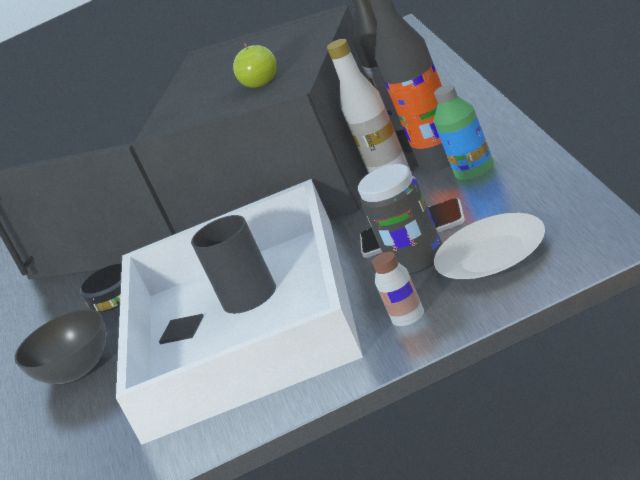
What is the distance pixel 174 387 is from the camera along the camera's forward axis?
1.90 meters

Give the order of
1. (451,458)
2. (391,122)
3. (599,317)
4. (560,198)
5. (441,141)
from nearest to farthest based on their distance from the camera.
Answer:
(560,198) < (441,141) < (391,122) < (451,458) < (599,317)

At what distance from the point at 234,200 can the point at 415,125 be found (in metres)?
0.29

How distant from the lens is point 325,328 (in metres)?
1.89

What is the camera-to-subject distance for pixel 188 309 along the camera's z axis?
219.5 centimetres

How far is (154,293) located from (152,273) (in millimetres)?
33

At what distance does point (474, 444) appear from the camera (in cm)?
283.4

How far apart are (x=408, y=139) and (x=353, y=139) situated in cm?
8.5

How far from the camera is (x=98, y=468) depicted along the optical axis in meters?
1.93

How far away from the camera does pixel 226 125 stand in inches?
87.52

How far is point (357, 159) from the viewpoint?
230.5 centimetres

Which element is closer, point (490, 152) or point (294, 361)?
point (294, 361)

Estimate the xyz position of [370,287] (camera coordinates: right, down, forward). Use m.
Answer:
(0.067, 0.063, 2.053)

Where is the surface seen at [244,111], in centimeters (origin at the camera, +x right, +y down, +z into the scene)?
(-10.8, -18.4, 221.0)

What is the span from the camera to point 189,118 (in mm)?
2273

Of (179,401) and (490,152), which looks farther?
(490,152)

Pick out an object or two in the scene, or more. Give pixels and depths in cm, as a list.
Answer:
- can (103, 289): 228.4 cm
- jar (400, 216): 199.3 cm

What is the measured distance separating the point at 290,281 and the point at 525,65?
221.8cm
